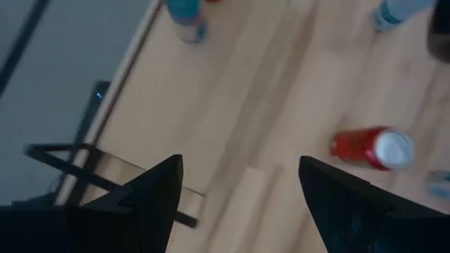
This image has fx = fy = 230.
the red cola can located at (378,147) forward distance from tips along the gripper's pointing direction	18.6 centimeters
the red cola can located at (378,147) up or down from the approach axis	down
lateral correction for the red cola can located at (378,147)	right
